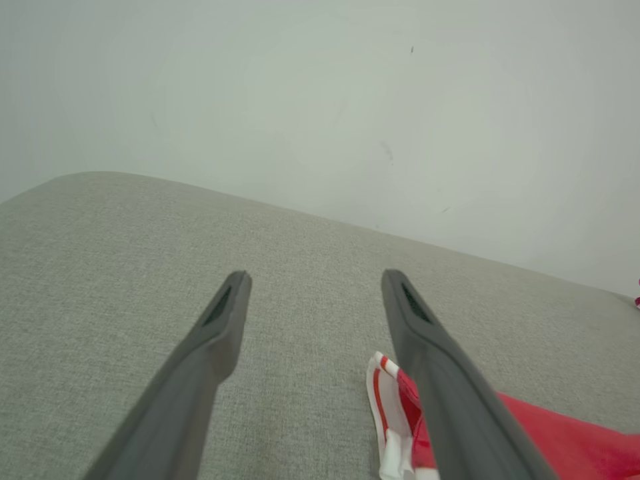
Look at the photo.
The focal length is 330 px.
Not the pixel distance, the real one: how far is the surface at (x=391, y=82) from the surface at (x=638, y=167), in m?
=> Around 0.538 m.
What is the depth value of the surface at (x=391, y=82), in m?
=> Around 0.551 m.
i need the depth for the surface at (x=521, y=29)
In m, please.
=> Around 0.519 m.
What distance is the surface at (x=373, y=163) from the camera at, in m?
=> Around 0.623 m.
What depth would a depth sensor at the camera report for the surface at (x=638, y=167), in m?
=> Around 0.651 m.
